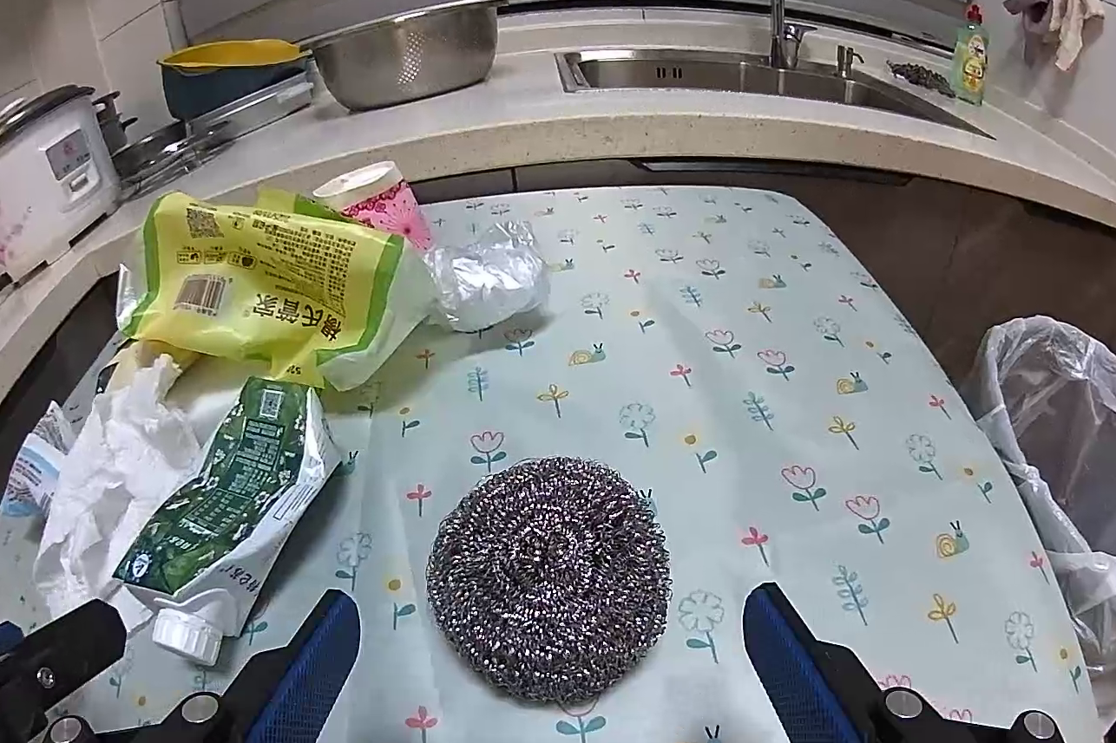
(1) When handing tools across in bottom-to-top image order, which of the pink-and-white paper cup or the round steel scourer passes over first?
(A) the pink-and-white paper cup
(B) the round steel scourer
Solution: (B) the round steel scourer
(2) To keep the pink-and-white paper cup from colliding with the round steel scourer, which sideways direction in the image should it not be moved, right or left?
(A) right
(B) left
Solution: (A) right
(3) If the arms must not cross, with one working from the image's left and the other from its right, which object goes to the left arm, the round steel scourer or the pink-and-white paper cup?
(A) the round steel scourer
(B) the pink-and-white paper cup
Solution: (B) the pink-and-white paper cup
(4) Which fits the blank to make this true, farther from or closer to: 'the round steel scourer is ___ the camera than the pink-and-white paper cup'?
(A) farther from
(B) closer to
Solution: (B) closer to
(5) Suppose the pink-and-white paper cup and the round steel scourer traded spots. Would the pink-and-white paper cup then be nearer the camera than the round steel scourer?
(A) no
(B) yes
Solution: (B) yes
